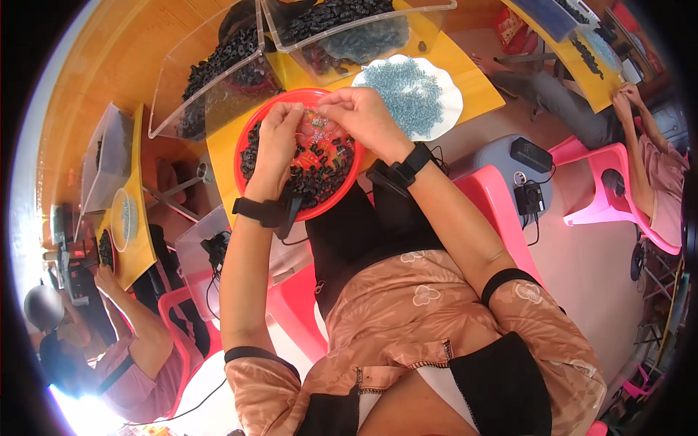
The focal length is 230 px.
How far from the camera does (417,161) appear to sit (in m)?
0.25

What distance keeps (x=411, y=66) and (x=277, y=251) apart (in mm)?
880

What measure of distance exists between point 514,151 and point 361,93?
1.605 feet

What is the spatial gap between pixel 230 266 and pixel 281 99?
31.3cm

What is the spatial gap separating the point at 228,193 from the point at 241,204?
7.93 inches

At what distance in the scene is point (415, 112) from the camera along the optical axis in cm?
32.7

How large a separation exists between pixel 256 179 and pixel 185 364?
620mm

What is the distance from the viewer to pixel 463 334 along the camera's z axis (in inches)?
7.76

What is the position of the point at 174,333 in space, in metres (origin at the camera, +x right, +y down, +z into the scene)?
(-0.545, 0.339, 0.451)

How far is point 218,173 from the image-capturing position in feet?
1.35

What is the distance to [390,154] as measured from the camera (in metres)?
0.26

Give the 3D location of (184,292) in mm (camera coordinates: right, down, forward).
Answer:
(-586, 244, 582)

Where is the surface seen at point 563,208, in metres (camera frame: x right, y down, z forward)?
(1.010, -0.065, 0.739)

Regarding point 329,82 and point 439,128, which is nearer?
point 439,128

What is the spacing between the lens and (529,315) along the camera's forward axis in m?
0.17

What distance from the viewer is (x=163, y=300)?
1.552 ft

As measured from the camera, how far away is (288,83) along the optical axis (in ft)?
1.30

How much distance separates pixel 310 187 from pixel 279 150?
121 millimetres

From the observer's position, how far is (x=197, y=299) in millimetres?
614
